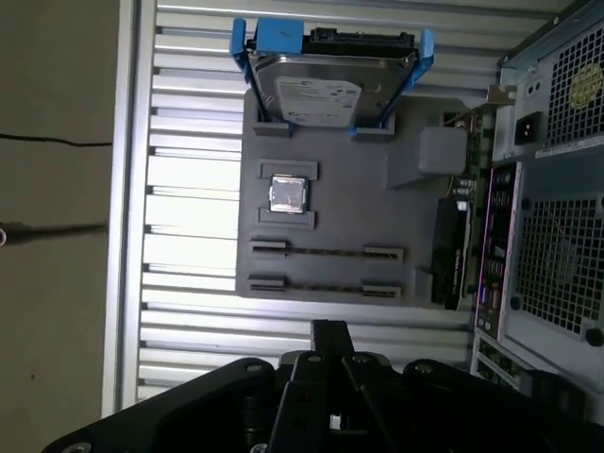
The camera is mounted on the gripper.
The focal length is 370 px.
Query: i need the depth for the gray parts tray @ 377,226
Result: Approx. 36.7 centimetres.
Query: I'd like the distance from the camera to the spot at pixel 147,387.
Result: Approx. 38.5 centimetres.
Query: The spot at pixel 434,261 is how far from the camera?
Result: Approx. 33.7 centimetres.
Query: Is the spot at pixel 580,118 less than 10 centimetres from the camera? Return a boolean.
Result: False
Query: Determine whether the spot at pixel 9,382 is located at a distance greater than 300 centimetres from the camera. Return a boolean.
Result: False
